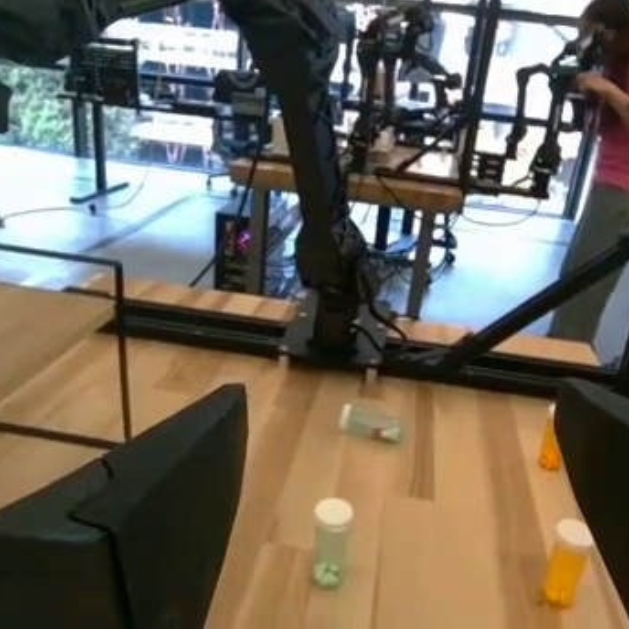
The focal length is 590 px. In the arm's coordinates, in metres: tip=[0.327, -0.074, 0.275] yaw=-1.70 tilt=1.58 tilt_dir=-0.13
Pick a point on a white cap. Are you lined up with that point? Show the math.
White cap: pixel (331, 511)
Going straight down, the gripper lands: below the image
Offset right in the image ≈ 0.008 m
Offset up in the image ≈ 0.241 m
Image right, in the arm's axes = (cos(yaw), sin(yaw)) = (cos(-1.70), sin(-1.70)) = (-0.129, -0.992)
Image up, in the arm's axes = (-sin(yaw), cos(yaw)) = (0.992, -0.129)
Move = offset right · image right + offset up · image up = 0.008 · (-0.129, -0.992) + 0.241 · (0.992, -0.129) = (0.238, -0.039) m
Target = tip + move = (0.327, -0.074) + (0.238, -0.039) = (0.565, -0.113) m
Distance to move = √(0.238² + (-0.039)²) = 0.241 m
Lined up (within 0.02 m)? 0.241 ≥ 0.02, so no
